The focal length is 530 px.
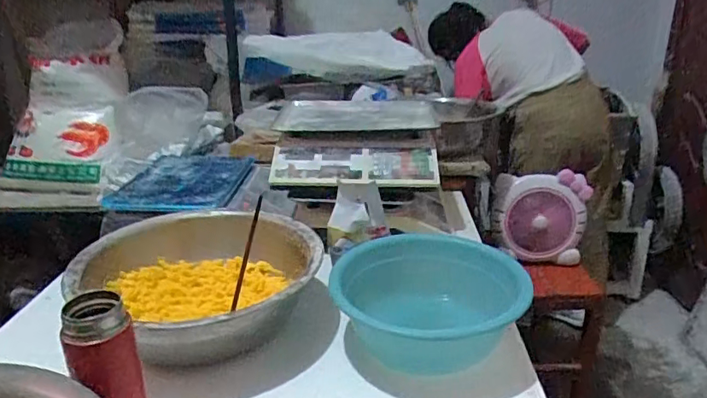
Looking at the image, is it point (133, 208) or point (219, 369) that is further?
point (133, 208)

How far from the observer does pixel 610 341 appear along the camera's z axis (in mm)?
2070

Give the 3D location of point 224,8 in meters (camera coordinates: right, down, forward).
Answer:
(-0.494, -0.731, 2.043)

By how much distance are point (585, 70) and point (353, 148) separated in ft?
4.013

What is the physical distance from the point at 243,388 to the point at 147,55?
184.3 cm

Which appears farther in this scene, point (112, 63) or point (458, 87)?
point (458, 87)

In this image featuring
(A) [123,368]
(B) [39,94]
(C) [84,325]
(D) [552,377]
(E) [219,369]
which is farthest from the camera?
(B) [39,94]

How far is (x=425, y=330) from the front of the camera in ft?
2.820

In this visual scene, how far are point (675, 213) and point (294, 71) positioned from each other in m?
1.746

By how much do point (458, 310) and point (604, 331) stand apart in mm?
1542

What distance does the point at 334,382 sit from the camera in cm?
69.3

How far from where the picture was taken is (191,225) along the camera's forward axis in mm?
943

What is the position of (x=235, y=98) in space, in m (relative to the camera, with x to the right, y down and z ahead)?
(-0.436, -0.370, 1.960)

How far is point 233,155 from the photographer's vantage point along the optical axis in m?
1.326

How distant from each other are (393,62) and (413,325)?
1.184 meters

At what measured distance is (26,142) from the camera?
1.913 m

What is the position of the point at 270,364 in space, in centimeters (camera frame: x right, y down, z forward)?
(-11.5, 22.8, 73.2)

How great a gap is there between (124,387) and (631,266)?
88.24 inches

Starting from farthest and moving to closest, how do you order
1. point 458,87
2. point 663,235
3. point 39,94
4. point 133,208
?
point 458,87 → point 663,235 → point 39,94 → point 133,208

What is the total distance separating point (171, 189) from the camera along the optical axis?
3.522 feet

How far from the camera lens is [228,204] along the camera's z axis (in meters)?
1.043

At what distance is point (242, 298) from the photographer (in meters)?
0.870

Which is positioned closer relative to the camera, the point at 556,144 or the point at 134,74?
the point at 556,144
